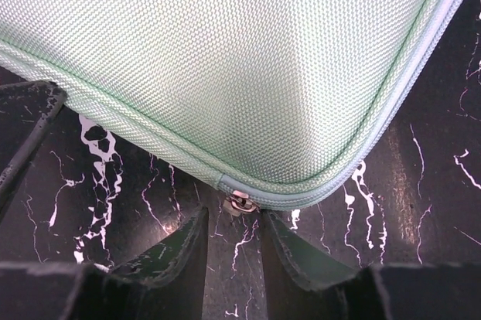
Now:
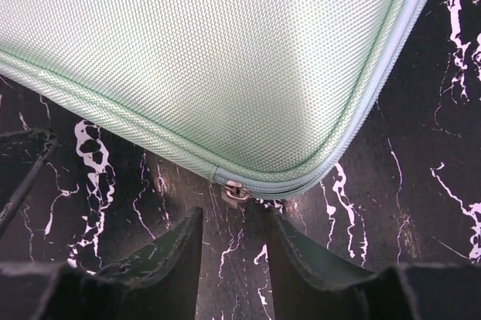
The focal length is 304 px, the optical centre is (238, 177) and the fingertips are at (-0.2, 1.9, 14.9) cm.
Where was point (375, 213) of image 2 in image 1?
[395, 203]
